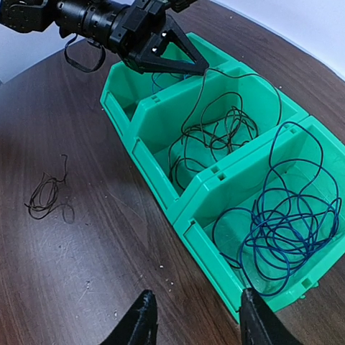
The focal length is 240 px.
Q: I'm wondering how far the surface at 140,211 is from the surface at 204,111. Answer in cm. Use a full sentence.
A: A straight line from the surface at 204,111 to the surface at 140,211 would be 15.3 cm long.
Q: Give me the depth of the surface at 87,144. Answer in cm. Use a full sentence.
A: From where the picture was taken, the surface at 87,144 is about 36.6 cm away.
Q: What's nearer the camera in this picture, the surface at 204,111 or the surface at 239,193? Use a full sentence.
A: Out of the surface at 204,111 and the surface at 239,193, closest to the camera is the surface at 239,193.
Q: How much deeper does the surface at 34,184 sit in the image than the surface at 140,211 (cm)? Use a full sentence.
A: How much farther the surface at 34,184 is than the surface at 140,211 from the camera: 5.4 cm.
Q: distance camera the surface at 344,150
Answer in cm. Use a full sentence.
A: Along the camera's viewing axis, the surface at 344,150 is 19.5 cm out.
